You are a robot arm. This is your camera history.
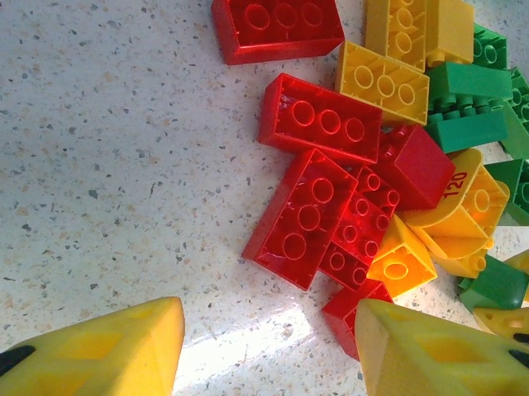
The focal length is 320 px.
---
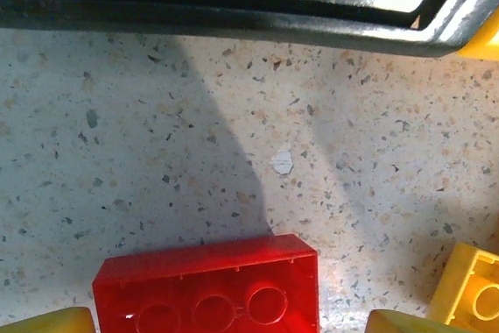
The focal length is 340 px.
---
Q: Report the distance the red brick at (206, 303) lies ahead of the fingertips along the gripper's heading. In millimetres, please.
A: 8 mm
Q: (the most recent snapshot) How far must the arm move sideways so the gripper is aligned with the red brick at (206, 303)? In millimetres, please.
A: 7 mm to the left
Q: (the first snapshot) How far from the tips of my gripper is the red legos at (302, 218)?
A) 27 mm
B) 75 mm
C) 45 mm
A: B) 75 mm
